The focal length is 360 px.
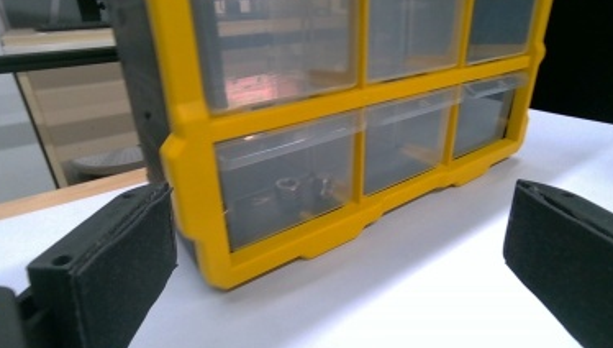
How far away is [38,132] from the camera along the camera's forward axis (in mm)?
1152

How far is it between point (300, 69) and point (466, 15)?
0.564ft

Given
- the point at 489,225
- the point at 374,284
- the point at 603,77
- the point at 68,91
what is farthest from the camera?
the point at 68,91

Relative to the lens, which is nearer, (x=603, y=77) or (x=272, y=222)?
(x=272, y=222)

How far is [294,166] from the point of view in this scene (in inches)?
9.71

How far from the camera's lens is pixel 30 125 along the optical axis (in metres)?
1.102

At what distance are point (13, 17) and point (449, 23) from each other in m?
1.914

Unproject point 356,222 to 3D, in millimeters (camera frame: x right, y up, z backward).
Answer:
(40, -39, -286)

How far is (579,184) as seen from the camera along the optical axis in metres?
0.367

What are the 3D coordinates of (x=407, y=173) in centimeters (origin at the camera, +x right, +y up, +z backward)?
(9.3, 0.1, -33.1)

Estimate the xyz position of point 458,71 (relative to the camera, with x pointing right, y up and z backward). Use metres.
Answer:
(0.132, 0.090, -0.311)

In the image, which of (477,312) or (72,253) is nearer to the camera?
(72,253)

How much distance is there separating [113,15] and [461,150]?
0.335 meters

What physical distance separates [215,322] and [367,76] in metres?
0.196

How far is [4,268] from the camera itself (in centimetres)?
27.0

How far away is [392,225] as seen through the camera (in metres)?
0.309

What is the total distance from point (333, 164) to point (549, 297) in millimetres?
193

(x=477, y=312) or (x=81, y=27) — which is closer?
(x=477, y=312)

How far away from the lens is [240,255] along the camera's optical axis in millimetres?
237

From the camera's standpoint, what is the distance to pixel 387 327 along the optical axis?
0.695 feet

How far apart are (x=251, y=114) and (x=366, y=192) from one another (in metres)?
0.136

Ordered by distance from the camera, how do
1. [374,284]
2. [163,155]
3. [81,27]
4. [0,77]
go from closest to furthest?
[163,155], [374,284], [0,77], [81,27]

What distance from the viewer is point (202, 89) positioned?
189 mm
